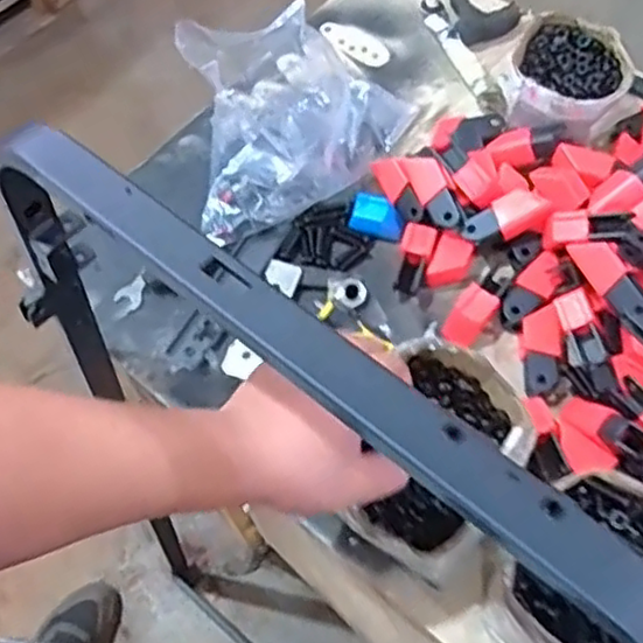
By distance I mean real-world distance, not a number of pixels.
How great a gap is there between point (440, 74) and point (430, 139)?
0.11 metres

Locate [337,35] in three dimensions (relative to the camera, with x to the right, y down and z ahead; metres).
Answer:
(0.020, -0.345, 0.907)

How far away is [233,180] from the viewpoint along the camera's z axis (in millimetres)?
759

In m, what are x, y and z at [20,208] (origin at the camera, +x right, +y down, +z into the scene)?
(-0.202, -0.076, 0.512)

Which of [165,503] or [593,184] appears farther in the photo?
[593,184]

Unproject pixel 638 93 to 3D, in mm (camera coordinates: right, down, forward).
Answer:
(351, -252, 840)

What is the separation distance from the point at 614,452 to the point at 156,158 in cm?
53.8

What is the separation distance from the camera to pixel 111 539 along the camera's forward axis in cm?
140.1

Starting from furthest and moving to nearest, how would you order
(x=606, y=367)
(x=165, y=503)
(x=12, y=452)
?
(x=606, y=367) → (x=165, y=503) → (x=12, y=452)

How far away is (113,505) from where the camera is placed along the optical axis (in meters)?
0.43

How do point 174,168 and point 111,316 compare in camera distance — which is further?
point 174,168

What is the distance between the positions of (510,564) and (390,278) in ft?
0.96

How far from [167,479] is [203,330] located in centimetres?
30.1

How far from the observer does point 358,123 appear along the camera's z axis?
81.4cm

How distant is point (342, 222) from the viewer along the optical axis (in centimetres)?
77.6

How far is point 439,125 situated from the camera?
821mm

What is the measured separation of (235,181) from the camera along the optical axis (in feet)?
2.49

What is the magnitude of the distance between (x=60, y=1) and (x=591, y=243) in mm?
1863

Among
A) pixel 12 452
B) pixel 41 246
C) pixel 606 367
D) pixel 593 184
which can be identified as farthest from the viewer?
pixel 593 184

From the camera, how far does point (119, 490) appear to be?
1.396 feet

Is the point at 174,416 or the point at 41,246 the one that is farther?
the point at 41,246

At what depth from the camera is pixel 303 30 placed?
0.78 m

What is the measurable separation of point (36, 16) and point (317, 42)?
1.57 metres
